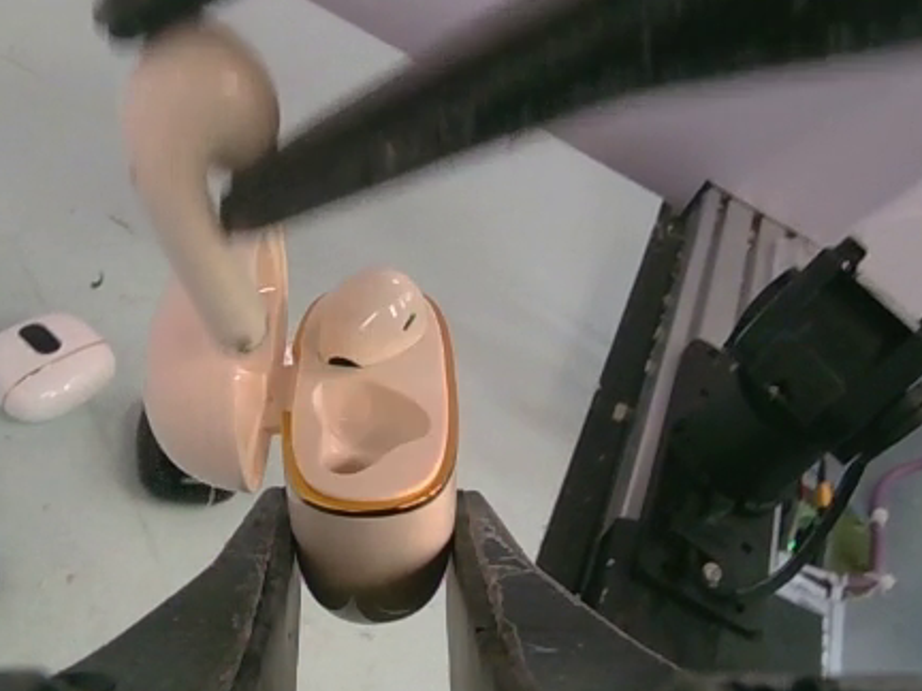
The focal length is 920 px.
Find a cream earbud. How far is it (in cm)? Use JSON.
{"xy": [199, 122], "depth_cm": 8.3}
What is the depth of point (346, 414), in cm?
11.9
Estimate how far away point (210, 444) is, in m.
0.11
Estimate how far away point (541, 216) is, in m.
0.62
